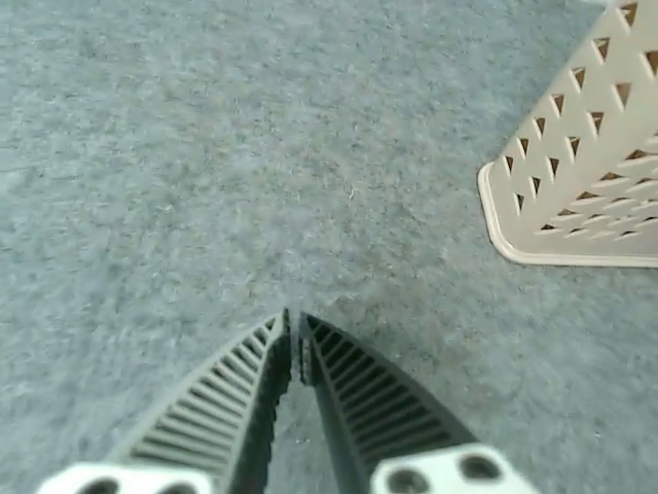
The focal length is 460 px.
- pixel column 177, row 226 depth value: 250 millimeters.
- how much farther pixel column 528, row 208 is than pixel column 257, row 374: 146 millimeters.
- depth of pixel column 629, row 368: 255 millimeters.
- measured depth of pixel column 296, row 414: 215 millimeters.
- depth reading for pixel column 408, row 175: 294 millimeters.
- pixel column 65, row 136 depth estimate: 265 millimeters.
